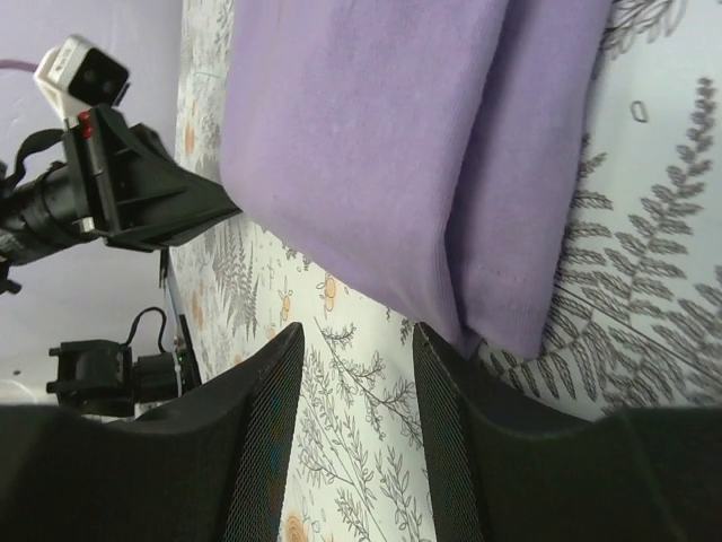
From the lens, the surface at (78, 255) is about 74.0 centimetres away.
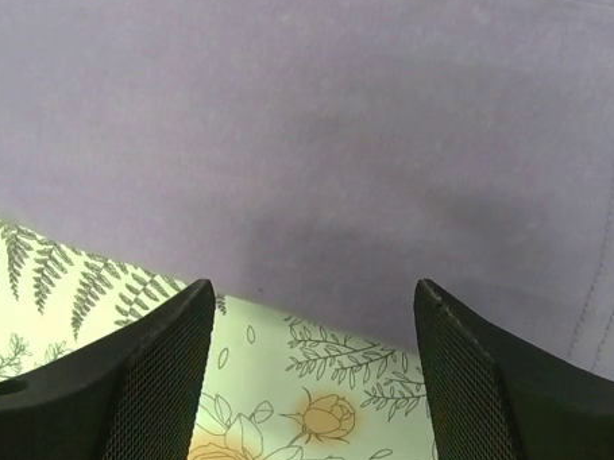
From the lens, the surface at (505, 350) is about 9.3 centimetres away.
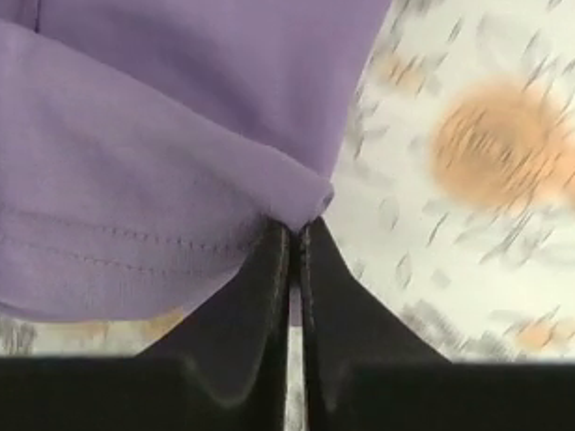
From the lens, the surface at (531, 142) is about 24.2 centimetres away.
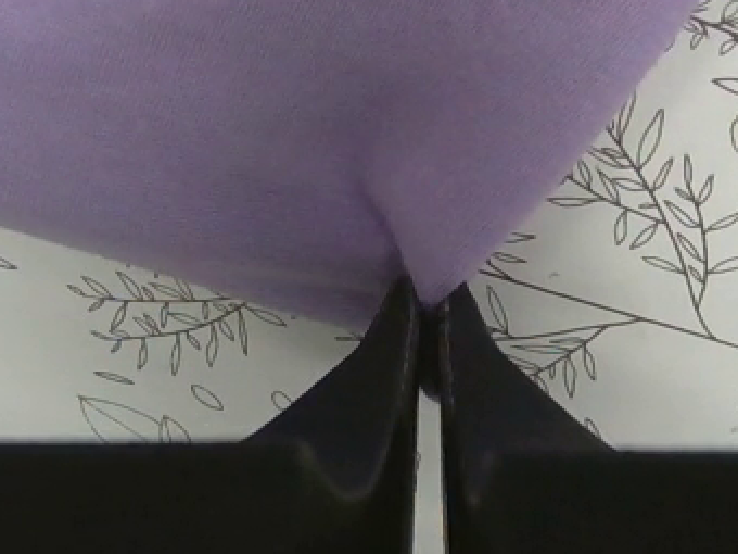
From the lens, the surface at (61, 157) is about 14.5 centimetres away.
